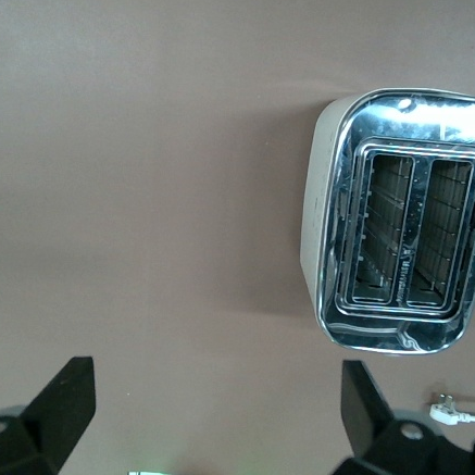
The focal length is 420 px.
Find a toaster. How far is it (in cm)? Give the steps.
Pixel: (405, 236)
Opposite edges: (378, 350), (417, 89)
Apparent size = √((417 - 378)² + (350 - 89)²) = 264 px
Physical size ≈ 24.2 cm
Depth = focal length × physical size / apparent size = 420 × 24.2 / 264 = 38.5 cm
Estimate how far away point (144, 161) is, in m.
0.548
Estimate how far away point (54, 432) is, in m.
0.120
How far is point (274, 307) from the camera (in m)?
0.595
